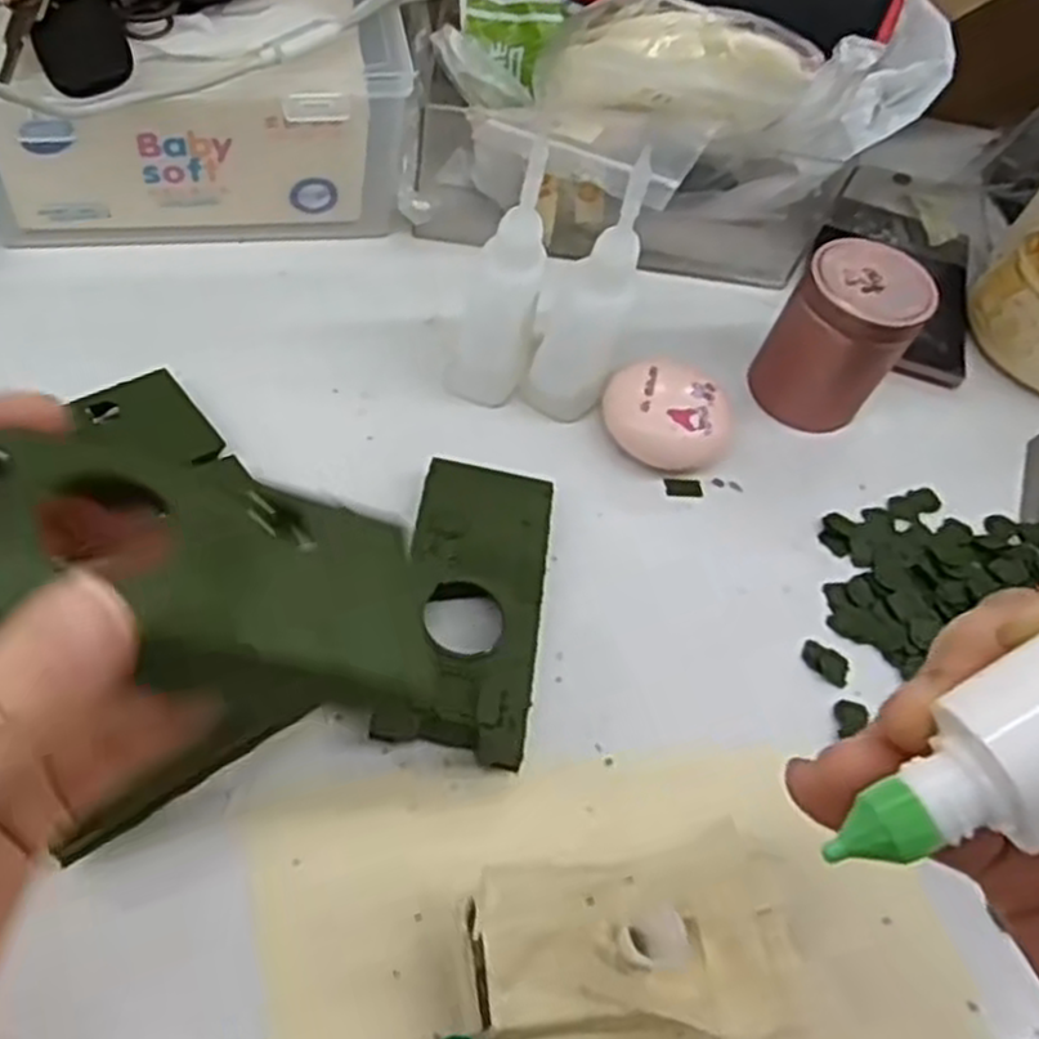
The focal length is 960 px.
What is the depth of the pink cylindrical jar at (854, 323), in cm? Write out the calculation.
Edge pixels: (894, 247), (791, 428)
Real size ≈ 8.1 cm
Size in pixels = √((894 - 791)² + (428 - 247)²) = 208 px
Depth = focal length · real size / size in pixels = 960 · 8.1 / 208 = 37.4 cm
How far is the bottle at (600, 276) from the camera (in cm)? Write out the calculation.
Edge pixels: (645, 148), (552, 418)
Real size ≈ 10.3 cm
Size in pixels = √((645 - 552)² + (418 - 148)²) = 286 px
Depth = focal length · real size / size in pixels = 960 · 10.3 / 286 = 34.6 cm
